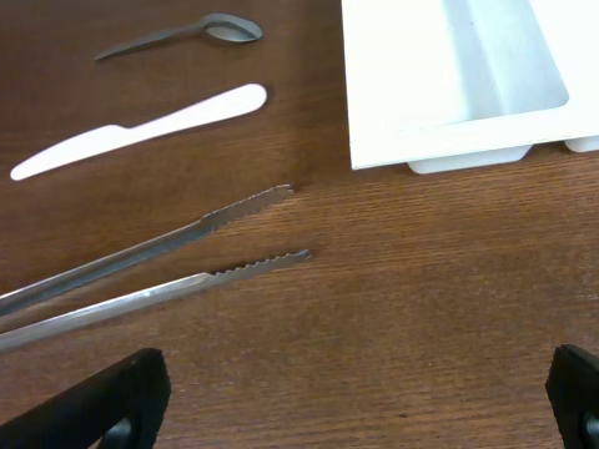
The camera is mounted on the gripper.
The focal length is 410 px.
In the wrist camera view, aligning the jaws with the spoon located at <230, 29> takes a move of 9cm left and 7cm up.
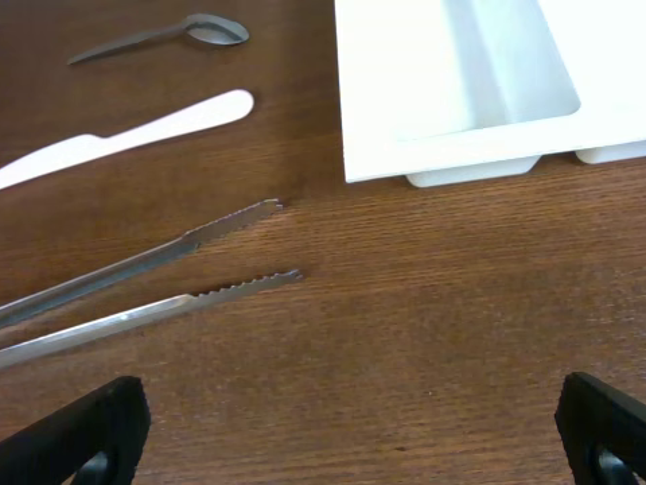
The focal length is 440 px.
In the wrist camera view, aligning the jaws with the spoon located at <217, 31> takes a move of 9cm left and 7cm up.
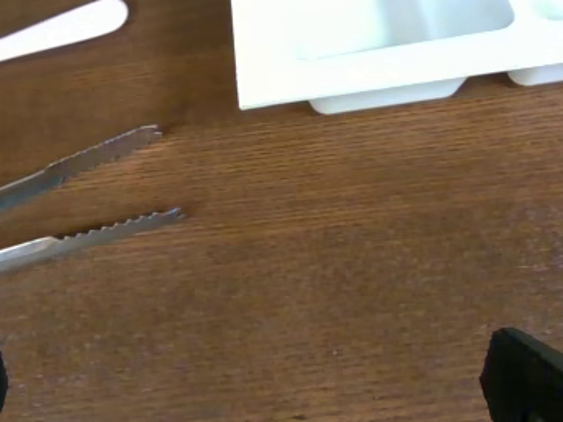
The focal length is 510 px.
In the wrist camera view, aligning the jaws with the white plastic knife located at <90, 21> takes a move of 8cm left and 3cm up.
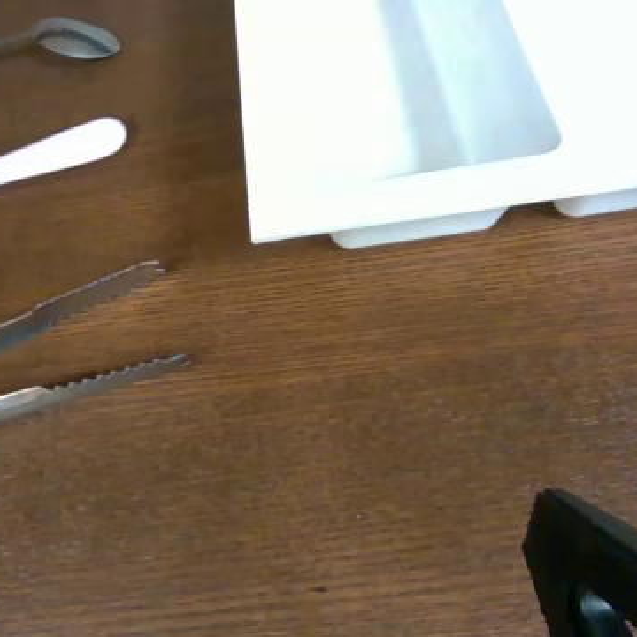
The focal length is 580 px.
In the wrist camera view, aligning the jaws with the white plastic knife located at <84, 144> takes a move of 8cm left and 3cm up.
